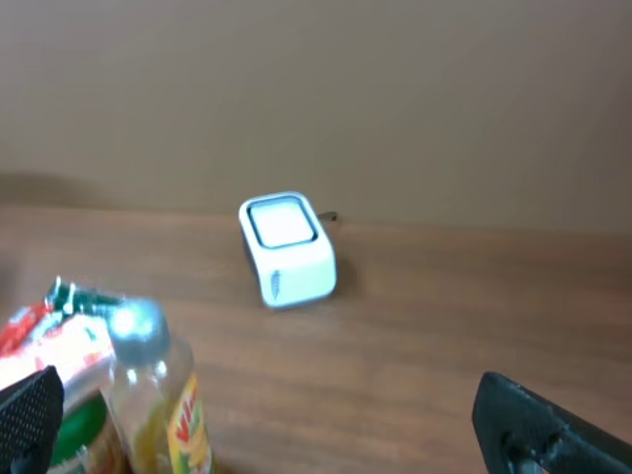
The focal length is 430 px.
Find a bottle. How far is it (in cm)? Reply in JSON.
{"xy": [154, 400], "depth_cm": 23.7}
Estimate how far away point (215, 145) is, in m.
0.67
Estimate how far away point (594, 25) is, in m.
0.47
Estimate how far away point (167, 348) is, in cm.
23.6
